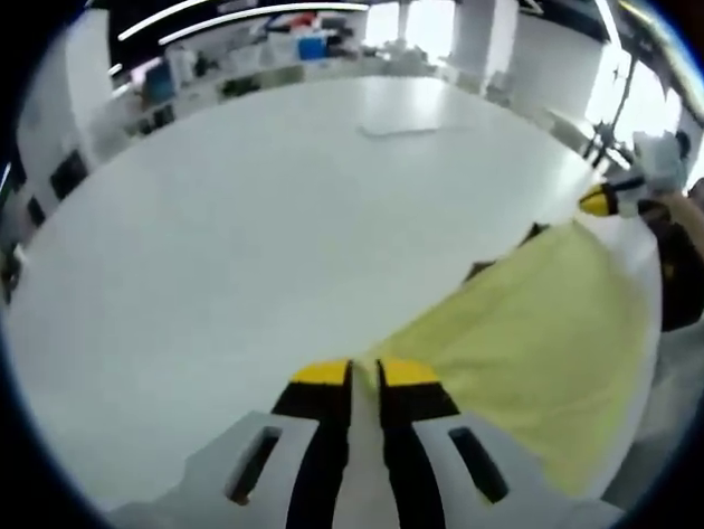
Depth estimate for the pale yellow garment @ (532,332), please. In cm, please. The camera is 14.4cm from the pale yellow garment @ (532,332).
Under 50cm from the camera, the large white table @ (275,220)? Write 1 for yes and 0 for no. 1
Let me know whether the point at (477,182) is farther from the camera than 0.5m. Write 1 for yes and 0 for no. 0
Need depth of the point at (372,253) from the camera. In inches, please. I'd estimate 7.8in.
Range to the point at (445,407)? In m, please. The depth is 0.068m.
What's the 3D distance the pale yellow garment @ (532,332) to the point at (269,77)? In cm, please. That's roughly 436.0cm.
